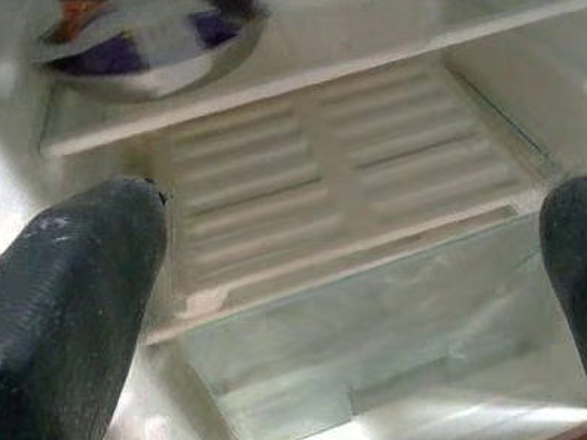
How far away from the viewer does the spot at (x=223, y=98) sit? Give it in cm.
37.7 centimeters
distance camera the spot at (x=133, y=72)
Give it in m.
0.362 meters
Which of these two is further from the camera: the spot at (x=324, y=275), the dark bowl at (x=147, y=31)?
the spot at (x=324, y=275)
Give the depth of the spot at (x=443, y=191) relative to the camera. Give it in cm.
50.5 centimeters
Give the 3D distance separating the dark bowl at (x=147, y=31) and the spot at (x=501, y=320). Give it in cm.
44.8 centimeters
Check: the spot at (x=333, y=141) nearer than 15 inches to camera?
nope
